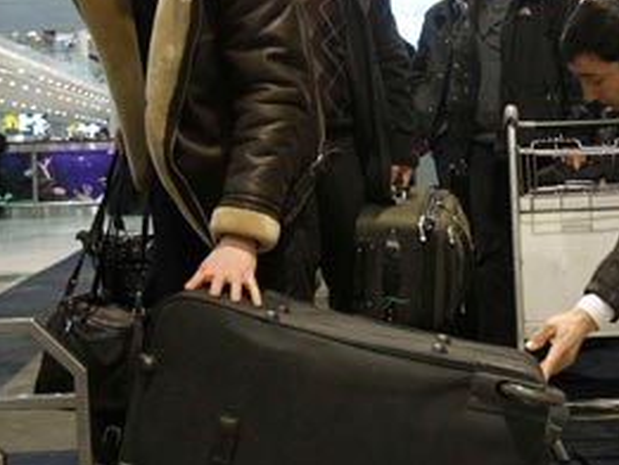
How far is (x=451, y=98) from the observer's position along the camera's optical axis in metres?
4.35

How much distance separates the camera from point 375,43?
357 cm

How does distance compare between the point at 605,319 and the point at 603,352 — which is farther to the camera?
the point at 603,352

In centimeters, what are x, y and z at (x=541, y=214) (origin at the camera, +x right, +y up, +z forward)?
(78, 6, 353)

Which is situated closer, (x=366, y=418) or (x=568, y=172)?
(x=366, y=418)

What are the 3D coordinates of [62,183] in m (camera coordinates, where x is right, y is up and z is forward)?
(-4.53, 0.90, 19.44)

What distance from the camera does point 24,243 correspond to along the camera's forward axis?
42.3ft

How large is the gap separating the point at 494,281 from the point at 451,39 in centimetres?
108

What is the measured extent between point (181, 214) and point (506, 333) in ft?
7.45

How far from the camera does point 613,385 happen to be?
14.6 feet

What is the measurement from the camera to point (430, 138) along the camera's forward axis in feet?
15.3

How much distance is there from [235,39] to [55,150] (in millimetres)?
17734

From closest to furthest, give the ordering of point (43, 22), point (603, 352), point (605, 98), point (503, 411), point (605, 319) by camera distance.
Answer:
point (503, 411)
point (605, 319)
point (605, 98)
point (603, 352)
point (43, 22)

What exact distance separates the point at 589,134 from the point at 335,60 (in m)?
1.78

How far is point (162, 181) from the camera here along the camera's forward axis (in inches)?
77.0

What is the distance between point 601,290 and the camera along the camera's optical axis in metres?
2.12

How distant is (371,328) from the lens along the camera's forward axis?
5.67 feet

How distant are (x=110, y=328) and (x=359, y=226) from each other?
0.84 metres

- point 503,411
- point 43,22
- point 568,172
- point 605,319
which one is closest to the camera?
point 503,411

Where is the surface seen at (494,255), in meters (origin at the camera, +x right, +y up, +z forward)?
(0.72, -0.09, 4.10)

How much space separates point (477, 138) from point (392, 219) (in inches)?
52.0

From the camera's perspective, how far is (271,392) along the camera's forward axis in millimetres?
1606

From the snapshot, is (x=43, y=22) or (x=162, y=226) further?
(x=43, y=22)
